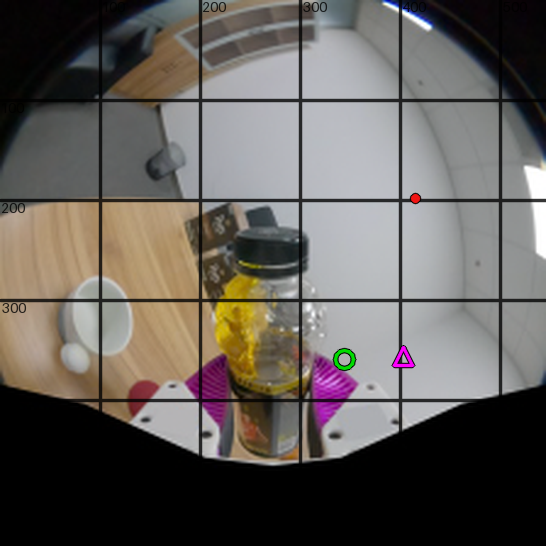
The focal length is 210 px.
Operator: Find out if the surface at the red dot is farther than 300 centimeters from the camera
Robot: no
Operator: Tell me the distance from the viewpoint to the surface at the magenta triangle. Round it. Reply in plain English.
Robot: It's about 166 centimeters away.
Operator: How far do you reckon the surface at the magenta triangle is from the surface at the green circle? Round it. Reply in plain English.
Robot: I'd say 62 centimeters.
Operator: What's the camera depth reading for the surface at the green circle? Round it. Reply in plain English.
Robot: That's 200 centimeters.
